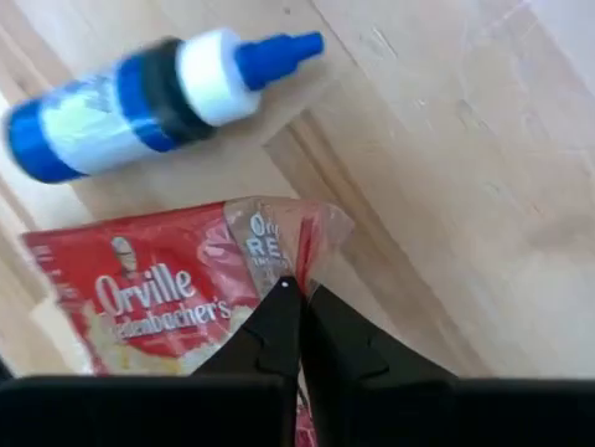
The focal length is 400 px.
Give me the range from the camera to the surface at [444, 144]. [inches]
roughly 5.4 inches
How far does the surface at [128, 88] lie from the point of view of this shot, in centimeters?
roughly 12.2 centimeters
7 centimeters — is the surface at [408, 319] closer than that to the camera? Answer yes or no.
no
